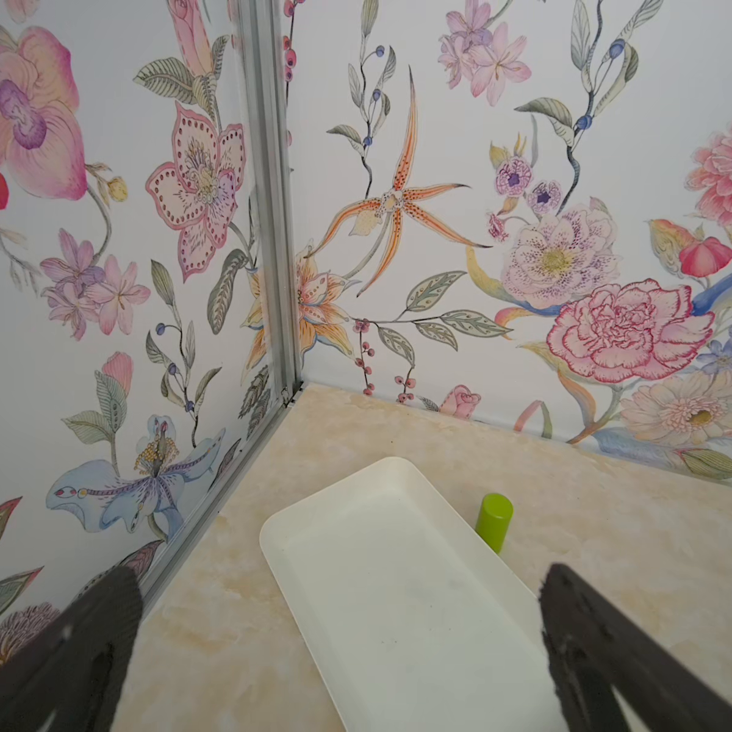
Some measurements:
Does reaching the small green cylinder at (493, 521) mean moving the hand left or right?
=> Right.
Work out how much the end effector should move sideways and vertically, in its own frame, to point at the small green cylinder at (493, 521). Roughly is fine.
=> 15 cm to the right / 23 cm down.
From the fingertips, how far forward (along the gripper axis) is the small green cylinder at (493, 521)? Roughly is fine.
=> 23 cm.
